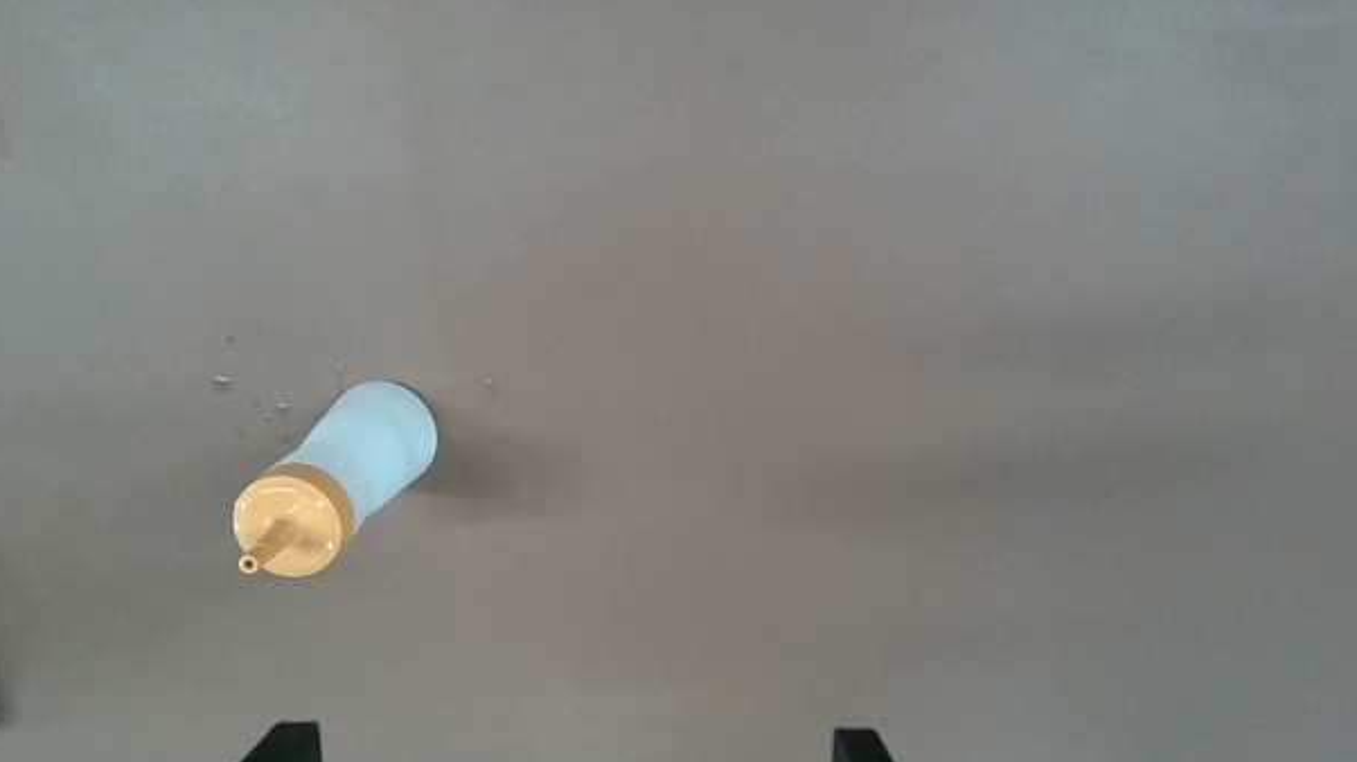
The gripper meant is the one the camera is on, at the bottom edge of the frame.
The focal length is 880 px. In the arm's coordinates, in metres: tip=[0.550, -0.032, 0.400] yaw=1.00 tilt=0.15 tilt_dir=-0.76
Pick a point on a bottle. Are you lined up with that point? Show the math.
Bottle: pixel (334, 481)
Going straight down, the gripper lands at: (635, 361)
Error right in the image ~ -0.145 m
Error up in the image ~ -0.032 m
Image right, in the arm's axes = (cos(yaw), sin(yaw)) = (cos(1.00), sin(1.00)) = (0.540, 0.841)
Image up, in the arm's axes = (-sin(yaw), cos(yaw)) = (-0.841, 0.540)
Move = error right * image right + error up * image up = -0.145 * (0.540, 0.841) + (-0.032) * (-0.841, 0.540) = (-0.051, -0.139) m
New position = tip + move = (0.550, -0.032) + (-0.051, -0.139) = (0.499, -0.171) m
Distance to move = sqrt((-0.051)**2 + (-0.139)**2) = 0.148 m
Lined up (within 0.02 m)? 0.148 >= 0.02, so no
